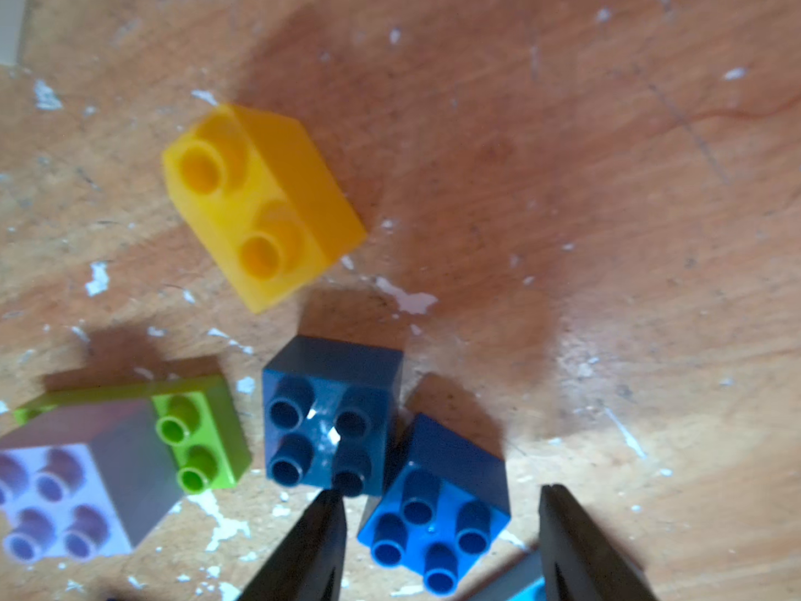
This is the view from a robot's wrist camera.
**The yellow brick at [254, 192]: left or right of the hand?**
Left

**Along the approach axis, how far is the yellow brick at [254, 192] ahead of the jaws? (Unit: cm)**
Approx. 0.5 cm

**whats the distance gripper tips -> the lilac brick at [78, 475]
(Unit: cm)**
Approx. 9.1 cm

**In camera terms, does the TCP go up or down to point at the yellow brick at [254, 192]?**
Up

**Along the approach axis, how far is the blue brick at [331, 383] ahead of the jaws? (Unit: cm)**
Approx. 0.8 cm

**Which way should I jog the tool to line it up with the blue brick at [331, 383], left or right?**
Left

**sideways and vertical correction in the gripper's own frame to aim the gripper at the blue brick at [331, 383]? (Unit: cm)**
2.7 cm to the left / 3.1 cm up

